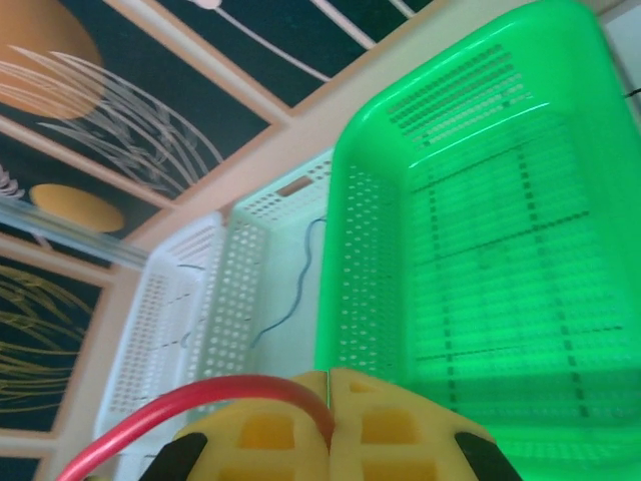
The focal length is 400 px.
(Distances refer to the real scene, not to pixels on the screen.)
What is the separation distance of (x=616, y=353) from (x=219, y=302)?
1.503 feet

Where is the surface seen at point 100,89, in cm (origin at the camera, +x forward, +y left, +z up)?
(54.8, 30.7, 21.6)

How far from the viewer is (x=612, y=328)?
28.3 cm

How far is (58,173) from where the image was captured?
725mm

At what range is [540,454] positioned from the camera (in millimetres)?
233

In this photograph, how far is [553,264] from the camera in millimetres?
330

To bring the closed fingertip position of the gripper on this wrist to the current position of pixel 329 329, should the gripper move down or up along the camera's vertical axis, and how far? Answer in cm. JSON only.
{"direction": "down", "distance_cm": 4.3}

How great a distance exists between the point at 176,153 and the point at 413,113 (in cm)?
40.5

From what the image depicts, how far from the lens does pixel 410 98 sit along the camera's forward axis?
1.402 feet

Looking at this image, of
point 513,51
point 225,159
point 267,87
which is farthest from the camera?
point 225,159

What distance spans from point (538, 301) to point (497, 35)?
0.240 meters

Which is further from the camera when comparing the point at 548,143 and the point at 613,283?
the point at 548,143

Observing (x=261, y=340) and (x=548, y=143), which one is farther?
(x=261, y=340)

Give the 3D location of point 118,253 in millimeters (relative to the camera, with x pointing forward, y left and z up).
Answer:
(944, 483, -20)

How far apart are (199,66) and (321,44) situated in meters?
0.161

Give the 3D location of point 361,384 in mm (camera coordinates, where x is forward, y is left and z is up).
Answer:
(81, -8, -29)

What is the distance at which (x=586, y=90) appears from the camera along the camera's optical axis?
0.277 metres

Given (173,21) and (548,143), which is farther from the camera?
(173,21)

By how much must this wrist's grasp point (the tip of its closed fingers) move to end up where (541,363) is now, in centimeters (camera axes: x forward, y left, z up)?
(21.6, -17.2, -5.9)

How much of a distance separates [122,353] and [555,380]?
656 millimetres

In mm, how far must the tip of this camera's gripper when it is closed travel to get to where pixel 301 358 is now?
426

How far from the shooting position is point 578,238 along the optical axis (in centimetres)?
32.3

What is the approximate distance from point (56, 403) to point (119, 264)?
32.3 cm

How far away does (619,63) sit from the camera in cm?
36.3

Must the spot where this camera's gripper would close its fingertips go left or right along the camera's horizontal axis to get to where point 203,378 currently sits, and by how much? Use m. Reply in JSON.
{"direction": "left", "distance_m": 0.155}

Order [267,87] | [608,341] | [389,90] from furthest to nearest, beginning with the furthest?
[267,87]
[389,90]
[608,341]

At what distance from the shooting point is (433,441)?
0.060 metres
